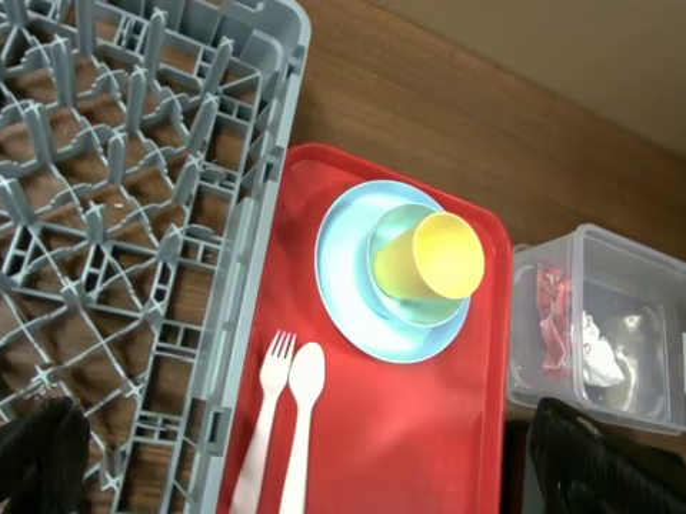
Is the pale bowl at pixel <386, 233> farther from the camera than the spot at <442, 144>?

No

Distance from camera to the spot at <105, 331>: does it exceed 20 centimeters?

Yes

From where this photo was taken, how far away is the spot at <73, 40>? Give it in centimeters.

37.8 centimeters

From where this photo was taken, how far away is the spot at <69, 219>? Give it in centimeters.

34.7 centimeters

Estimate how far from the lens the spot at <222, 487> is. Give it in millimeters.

359 millimeters

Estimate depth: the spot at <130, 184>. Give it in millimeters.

376 millimeters

